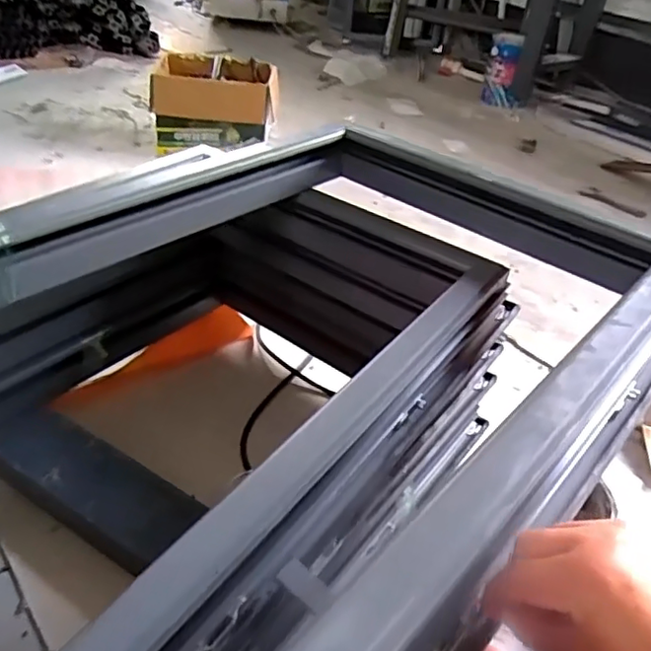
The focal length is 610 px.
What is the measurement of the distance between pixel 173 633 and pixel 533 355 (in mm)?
1008

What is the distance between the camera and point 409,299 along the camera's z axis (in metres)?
0.849

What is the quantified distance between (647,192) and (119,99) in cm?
186.6

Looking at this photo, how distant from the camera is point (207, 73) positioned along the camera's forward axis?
5.884ft

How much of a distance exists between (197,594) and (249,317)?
74.7cm

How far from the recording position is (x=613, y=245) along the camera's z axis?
0.706 meters

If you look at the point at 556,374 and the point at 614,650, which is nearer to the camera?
the point at 614,650

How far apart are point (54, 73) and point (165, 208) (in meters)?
1.931

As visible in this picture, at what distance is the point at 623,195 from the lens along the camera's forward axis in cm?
203.0

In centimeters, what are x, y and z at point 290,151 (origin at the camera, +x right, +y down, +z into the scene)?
(-4.7, -23.4, 81.4)

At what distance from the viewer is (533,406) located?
42.5 cm

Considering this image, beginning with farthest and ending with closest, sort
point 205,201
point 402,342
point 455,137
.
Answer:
point 455,137 > point 205,201 > point 402,342

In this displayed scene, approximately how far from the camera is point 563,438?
409 millimetres

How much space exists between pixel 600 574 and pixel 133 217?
1.883 ft

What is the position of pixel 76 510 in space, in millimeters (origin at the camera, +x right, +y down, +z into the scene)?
(-306, 227, 743)

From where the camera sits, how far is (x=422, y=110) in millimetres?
2529

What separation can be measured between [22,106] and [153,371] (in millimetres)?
1440

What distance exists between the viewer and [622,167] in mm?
2207

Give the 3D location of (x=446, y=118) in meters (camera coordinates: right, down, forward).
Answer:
(0.496, -0.848, 2.486)

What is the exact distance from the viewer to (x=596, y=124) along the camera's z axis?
261.5 cm

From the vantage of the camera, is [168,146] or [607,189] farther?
[607,189]

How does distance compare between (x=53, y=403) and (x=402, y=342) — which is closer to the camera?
(x=402, y=342)

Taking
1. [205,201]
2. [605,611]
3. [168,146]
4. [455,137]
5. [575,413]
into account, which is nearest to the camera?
[605,611]
